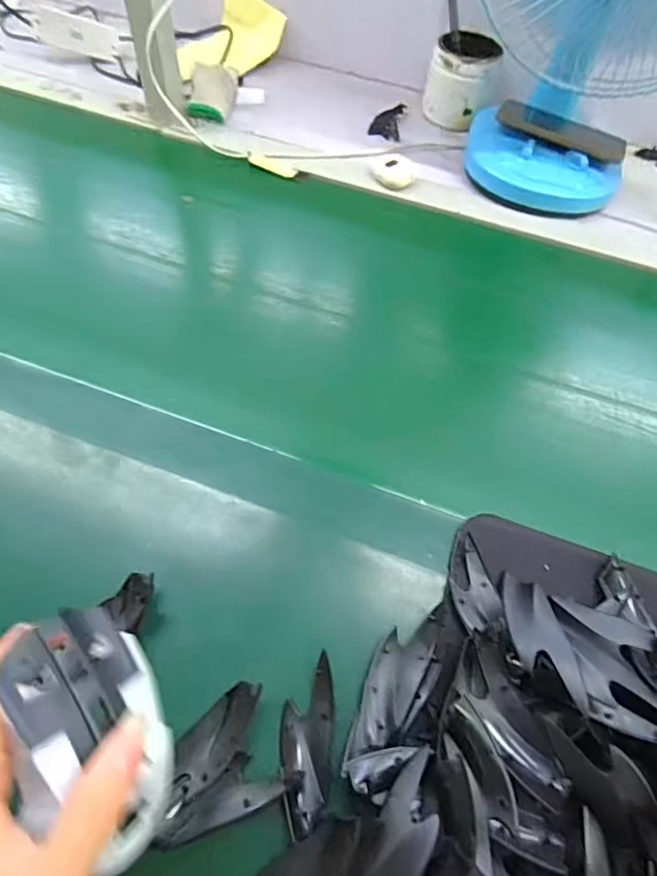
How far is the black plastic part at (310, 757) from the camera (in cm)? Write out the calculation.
Opposite edges: (320, 653), (310, 833)
True size ~ 11.6 cm
Size in the image = sqrt((320 - 310)**2 + (833 - 653)**2) = 180 px
Focal length ~ 510 px
Distance = focal length * true size / size in the image = 510 * 11.6 / 180 = 32.9 cm
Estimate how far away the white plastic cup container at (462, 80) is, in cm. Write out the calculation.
Opposite edges: (462, 30), (462, 132)
True size ~ 14.3 cm
Size in the image = 132 - 30 = 102 px
Distance = focal length * true size / size in the image = 510 * 14.3 / 102 = 71.5 cm
